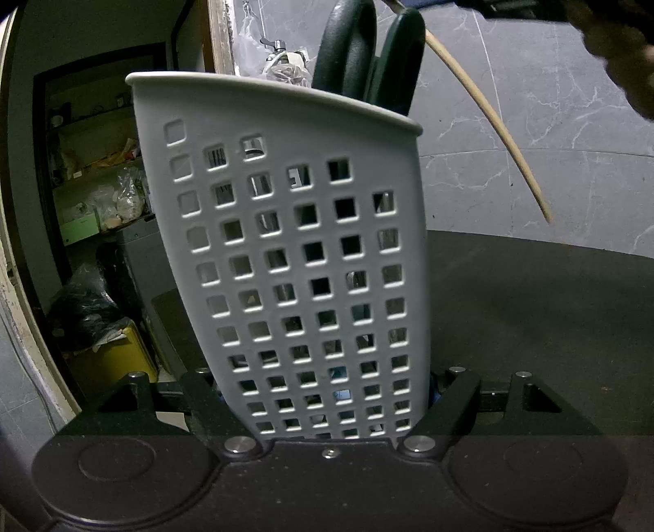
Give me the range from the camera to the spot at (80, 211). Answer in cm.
about 135.7 cm
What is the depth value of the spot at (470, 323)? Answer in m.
about 0.243 m
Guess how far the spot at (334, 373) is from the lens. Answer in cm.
about 8.8 cm
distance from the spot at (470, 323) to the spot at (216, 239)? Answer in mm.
about 230 mm
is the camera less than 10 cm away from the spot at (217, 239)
yes
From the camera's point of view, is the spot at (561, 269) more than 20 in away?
no
